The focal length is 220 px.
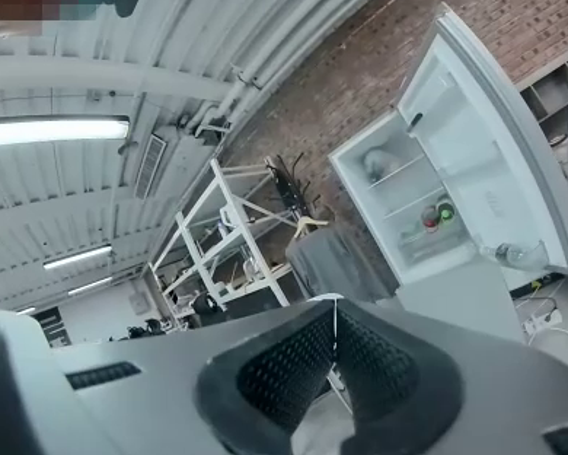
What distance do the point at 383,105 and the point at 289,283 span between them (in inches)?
68.27

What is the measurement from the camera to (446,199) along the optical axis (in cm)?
94.1

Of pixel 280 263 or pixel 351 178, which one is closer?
pixel 351 178

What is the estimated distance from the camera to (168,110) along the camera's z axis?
200.3 centimetres

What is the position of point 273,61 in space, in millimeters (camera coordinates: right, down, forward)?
(-146, -1331, 1525)

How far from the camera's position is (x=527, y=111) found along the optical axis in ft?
0.88

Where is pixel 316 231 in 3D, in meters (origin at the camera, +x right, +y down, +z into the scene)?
(0.210, 0.026, 1.429)

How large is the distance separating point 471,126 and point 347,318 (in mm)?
694

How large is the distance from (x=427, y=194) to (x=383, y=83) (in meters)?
0.88

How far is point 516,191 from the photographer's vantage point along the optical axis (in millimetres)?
387

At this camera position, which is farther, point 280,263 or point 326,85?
point 280,263

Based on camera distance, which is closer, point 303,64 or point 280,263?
point 303,64

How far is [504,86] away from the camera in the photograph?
0.937 feet

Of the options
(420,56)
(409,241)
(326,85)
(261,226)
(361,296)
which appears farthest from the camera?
(261,226)

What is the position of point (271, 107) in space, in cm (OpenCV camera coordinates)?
(-15.8, -116.3, 198.7)

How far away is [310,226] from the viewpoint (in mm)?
1520

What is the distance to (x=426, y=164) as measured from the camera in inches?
45.49

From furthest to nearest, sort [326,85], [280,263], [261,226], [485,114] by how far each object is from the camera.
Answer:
[280,263]
[261,226]
[326,85]
[485,114]

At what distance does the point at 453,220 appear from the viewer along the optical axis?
892mm

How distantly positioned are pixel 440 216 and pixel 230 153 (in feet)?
7.52

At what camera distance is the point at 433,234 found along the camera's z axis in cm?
100.1

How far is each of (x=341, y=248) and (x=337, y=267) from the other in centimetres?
12.5

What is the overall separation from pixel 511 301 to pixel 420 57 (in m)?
1.10
